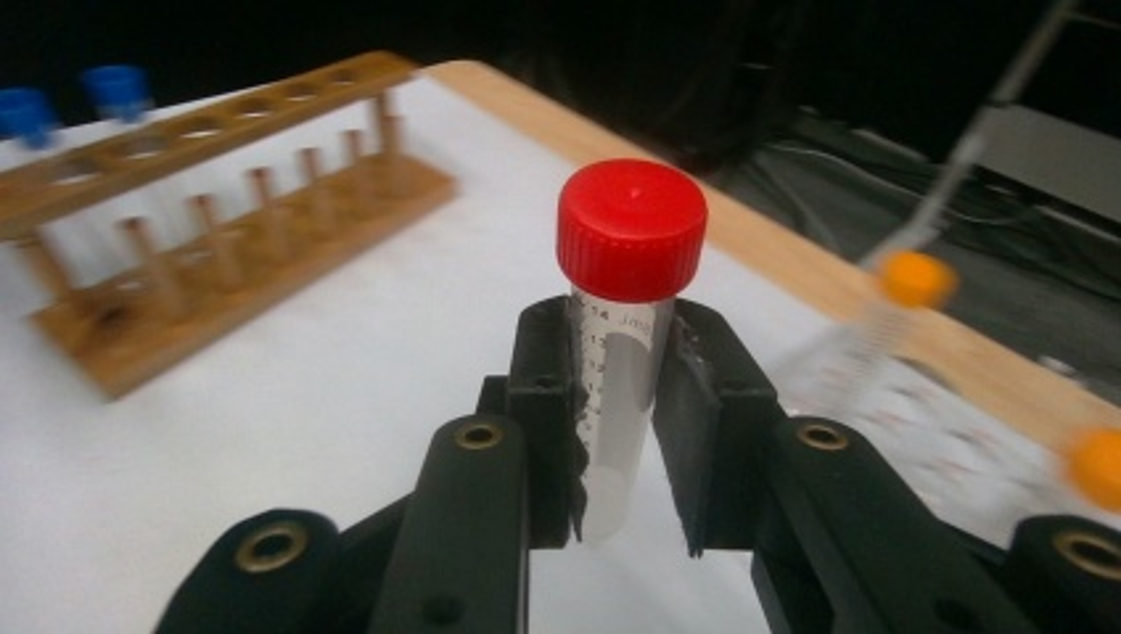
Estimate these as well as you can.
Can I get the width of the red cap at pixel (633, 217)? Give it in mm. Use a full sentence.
The real width of the red cap at pixel (633, 217) is roughly 17 mm.
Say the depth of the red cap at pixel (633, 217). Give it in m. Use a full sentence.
Along the camera's viewing axis, the red cap at pixel (633, 217) is 0.063 m out.
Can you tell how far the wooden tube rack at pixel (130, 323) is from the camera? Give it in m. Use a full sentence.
The distance between the lens and the wooden tube rack at pixel (130, 323) is 0.285 m.
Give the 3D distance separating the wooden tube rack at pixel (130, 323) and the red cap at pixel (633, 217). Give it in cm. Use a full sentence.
The straight-line distance between the wooden tube rack at pixel (130, 323) and the red cap at pixel (633, 217) is 31.4 cm.
